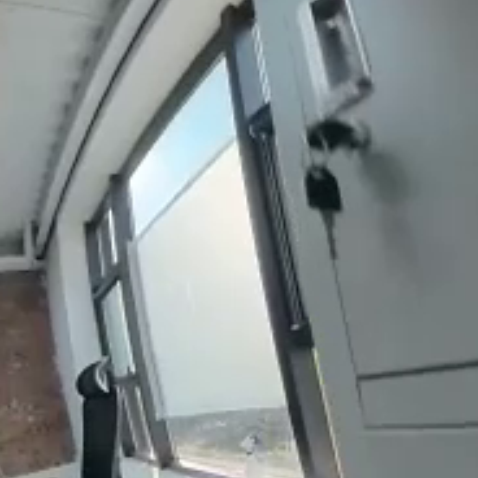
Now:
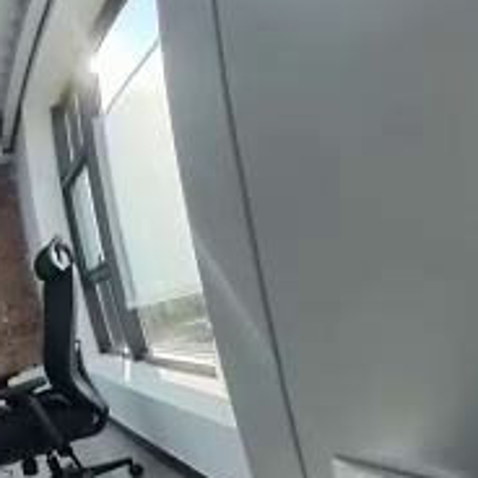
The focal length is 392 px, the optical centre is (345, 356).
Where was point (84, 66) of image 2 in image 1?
[118, 190]
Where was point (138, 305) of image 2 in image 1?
[167, 416]
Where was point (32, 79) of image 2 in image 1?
[69, 196]
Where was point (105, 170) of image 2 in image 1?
[137, 287]
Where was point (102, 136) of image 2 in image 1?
[135, 257]
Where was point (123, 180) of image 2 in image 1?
[155, 299]
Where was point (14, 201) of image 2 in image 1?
[44, 305]
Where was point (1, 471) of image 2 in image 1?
out of view
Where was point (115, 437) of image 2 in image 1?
out of view
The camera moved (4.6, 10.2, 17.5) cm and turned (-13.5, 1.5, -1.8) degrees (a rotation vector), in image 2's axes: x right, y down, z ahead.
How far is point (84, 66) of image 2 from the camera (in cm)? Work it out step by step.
Match in image 1: (118, 190)
Lens distortion: too large to triangulate
Depth ≈ 207.5 cm
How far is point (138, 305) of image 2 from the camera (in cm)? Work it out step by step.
Match in image 1: (167, 416)
Lens distortion: too large to triangulate
Depth ≈ 243.1 cm
